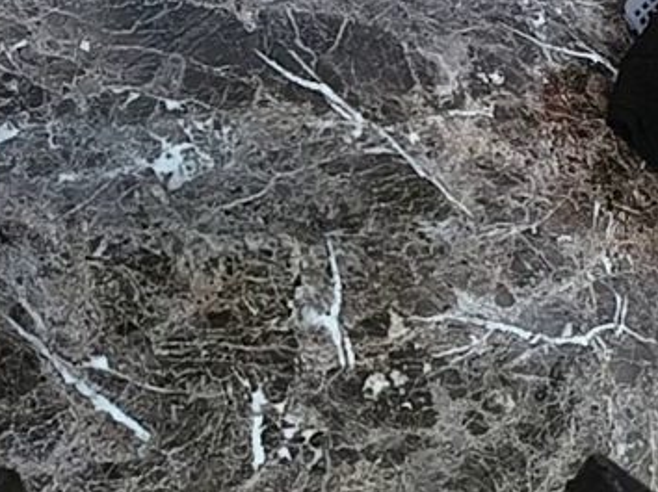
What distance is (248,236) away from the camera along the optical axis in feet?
1.090

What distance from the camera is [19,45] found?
305 mm

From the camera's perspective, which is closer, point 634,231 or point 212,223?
point 212,223

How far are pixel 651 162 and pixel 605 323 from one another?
18.0 cm

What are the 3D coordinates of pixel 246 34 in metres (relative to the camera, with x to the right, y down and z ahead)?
(-0.050, -0.129, 0.372)

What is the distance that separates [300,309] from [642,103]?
378 mm

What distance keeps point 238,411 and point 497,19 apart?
37.0 cm

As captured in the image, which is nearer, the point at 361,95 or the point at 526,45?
the point at 361,95

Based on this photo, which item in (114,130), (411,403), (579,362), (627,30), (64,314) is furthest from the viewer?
(627,30)

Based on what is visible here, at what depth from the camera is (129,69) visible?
330 mm

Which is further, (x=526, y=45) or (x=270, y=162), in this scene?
(x=526, y=45)

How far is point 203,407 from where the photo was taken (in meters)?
0.294

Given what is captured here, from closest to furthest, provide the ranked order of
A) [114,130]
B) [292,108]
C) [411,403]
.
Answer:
[114,130] → [411,403] → [292,108]

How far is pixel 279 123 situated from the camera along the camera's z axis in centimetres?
36.2

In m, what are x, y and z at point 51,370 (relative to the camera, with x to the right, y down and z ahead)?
(-0.124, 0.059, 0.267)

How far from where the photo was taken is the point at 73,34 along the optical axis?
0.321 metres

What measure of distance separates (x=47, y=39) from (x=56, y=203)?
9.7cm

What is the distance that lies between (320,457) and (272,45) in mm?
242

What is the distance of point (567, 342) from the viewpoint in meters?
0.408

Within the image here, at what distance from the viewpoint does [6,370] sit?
0.258 meters

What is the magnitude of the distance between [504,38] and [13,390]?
1.415ft

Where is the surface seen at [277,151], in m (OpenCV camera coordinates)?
(-0.029, -0.053, 0.356)

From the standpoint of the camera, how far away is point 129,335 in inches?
11.38
